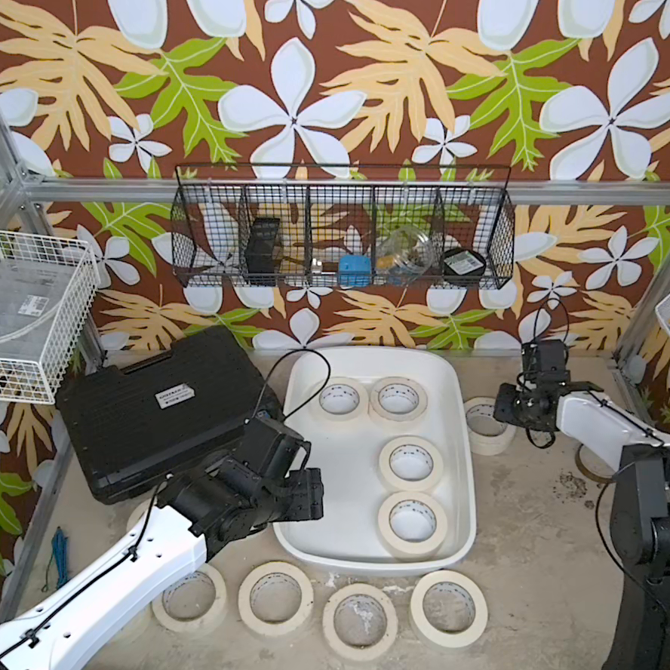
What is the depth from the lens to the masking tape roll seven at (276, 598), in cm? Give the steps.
True size ≈ 11.2 cm
Edges: (244, 614), (309, 582)
Size in the image = sqrt((309 - 244)^2 + (614 - 582)^2) = 72 px
Focal length ≈ 550 px
Depth = focal length * true size / size in the image = 550 * 11.2 / 72 = 85.6 cm
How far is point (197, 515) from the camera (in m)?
0.533
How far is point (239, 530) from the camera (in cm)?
55.4
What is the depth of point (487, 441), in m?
1.049
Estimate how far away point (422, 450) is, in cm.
103.1
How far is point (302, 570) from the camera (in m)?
0.893
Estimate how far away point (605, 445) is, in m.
0.663
